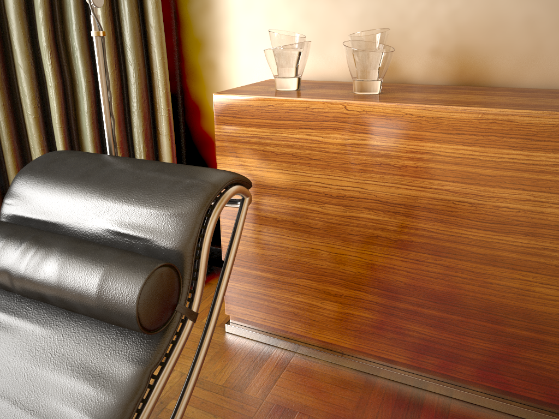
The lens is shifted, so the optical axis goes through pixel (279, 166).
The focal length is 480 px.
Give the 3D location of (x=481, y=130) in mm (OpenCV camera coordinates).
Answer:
(513, -91, 1223)

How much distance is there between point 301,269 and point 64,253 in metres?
0.83

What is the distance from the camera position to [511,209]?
1244 millimetres

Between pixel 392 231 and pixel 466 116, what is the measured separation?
388mm

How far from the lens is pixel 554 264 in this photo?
1.23 m

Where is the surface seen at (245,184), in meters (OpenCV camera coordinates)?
(-0.08, 0.04, 1.12)

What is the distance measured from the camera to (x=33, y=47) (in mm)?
1771

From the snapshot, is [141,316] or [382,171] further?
[382,171]

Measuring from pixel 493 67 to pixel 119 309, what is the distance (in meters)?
1.35

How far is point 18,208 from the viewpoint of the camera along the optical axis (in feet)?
3.71

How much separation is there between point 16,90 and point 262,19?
0.97 m

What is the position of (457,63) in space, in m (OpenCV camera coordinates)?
(0.60, -0.35, 1.61)

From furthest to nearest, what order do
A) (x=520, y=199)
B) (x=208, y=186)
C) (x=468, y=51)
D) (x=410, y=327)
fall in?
1. (x=468, y=51)
2. (x=410, y=327)
3. (x=520, y=199)
4. (x=208, y=186)

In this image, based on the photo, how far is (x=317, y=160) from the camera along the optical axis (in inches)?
56.7

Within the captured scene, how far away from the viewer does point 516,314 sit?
131cm

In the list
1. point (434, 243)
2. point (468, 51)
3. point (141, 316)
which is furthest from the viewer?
point (468, 51)

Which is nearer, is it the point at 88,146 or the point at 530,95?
the point at 530,95

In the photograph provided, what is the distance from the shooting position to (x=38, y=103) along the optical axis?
179 cm

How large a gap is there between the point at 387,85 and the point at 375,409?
1021 millimetres

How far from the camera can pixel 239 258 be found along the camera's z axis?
1672mm

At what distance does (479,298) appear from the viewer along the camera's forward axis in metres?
1.34

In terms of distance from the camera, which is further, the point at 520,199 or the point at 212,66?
the point at 212,66

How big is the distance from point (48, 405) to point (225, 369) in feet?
2.72
